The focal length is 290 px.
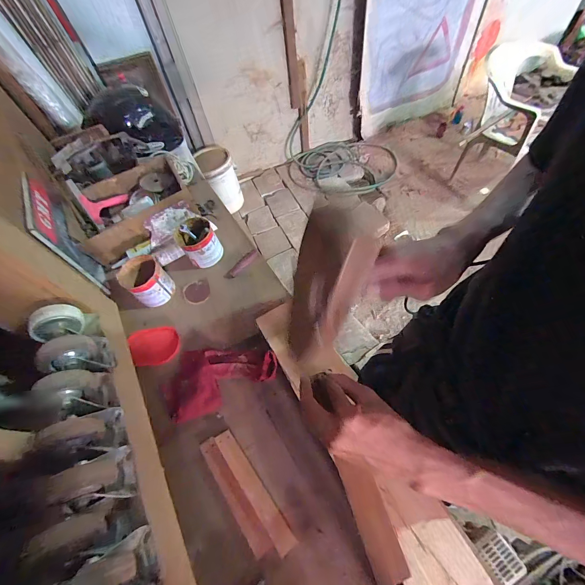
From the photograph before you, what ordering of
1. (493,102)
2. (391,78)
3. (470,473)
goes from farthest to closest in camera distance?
(391,78) > (493,102) > (470,473)

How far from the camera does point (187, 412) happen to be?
64.0 cm

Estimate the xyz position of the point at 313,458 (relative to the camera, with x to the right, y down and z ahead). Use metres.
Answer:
(0.042, 0.334, 0.586)

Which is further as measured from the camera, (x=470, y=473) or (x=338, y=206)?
(x=338, y=206)

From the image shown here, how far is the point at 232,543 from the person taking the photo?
1.682ft

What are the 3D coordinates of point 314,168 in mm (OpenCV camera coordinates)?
(174, -971, 2272)

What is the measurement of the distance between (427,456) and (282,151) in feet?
7.620

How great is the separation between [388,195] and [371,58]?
37.26 inches

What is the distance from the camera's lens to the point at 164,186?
91.9 centimetres

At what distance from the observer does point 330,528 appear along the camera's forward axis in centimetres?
52.1

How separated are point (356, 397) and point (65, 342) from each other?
427mm

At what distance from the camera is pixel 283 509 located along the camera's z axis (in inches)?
21.06

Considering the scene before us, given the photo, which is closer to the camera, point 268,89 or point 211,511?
point 211,511

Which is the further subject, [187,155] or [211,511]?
[187,155]

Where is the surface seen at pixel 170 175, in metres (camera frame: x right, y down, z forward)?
(-0.393, -0.377, 0.936)

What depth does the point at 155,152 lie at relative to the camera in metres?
1.157

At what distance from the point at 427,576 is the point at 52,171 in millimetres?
1318

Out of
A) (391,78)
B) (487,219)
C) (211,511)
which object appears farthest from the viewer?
(391,78)

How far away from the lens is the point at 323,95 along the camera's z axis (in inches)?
81.70

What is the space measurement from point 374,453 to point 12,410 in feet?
1.924

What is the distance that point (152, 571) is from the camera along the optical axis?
0.341 m

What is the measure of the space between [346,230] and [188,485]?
5.502 ft

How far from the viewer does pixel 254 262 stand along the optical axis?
0.836 m
